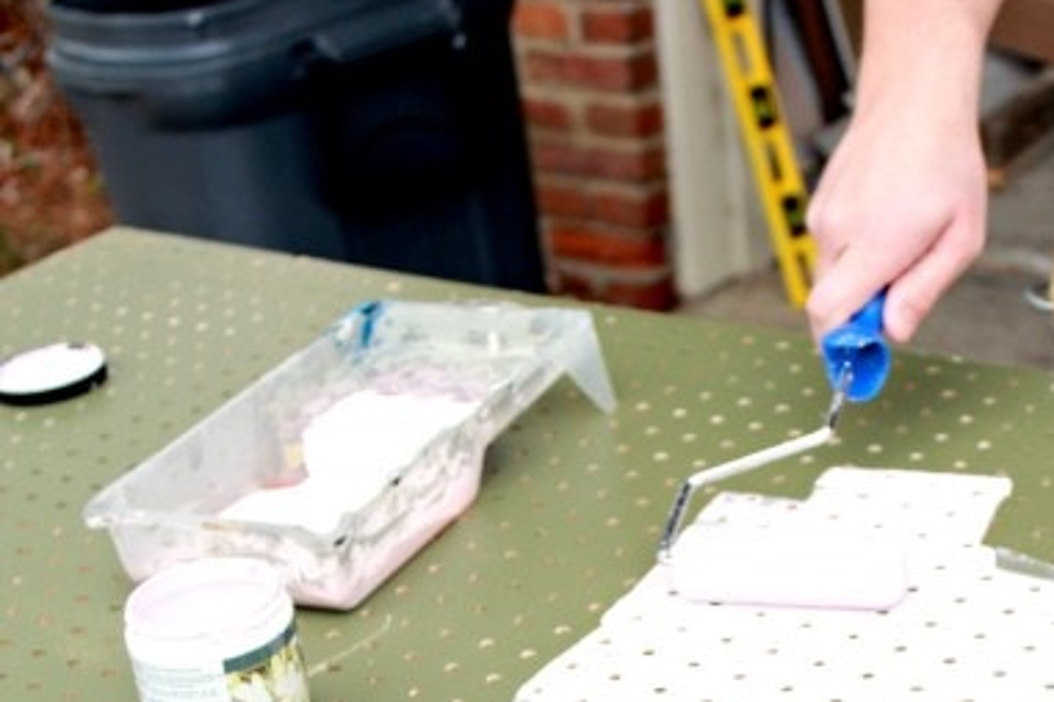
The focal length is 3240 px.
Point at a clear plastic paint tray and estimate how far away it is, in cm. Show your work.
Location: (349, 446)
Opposite edges: (123, 556), (593, 324)
Size in the image = √((593 − 123)² + (556 − 324)²) = 524 px
Physical size ≈ 27.6 cm
Distance from the camera = focal length × physical size / size in the image = 3240 × 27.6 / 524 = 170.7 cm
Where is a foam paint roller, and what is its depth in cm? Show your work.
Location: (792, 540)
Opposite edges: (748, 601), (881, 297)
Size in the image = √((881 − 748)² + (601 − 297)²) = 332 px
Physical size ≈ 16.4 cm
Distance from the camera = focal length × physical size / size in the image = 3240 × 16.4 / 332 = 160.0 cm
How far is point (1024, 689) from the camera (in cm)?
151.4
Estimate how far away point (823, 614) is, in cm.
159.5
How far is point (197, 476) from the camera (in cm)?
169.5
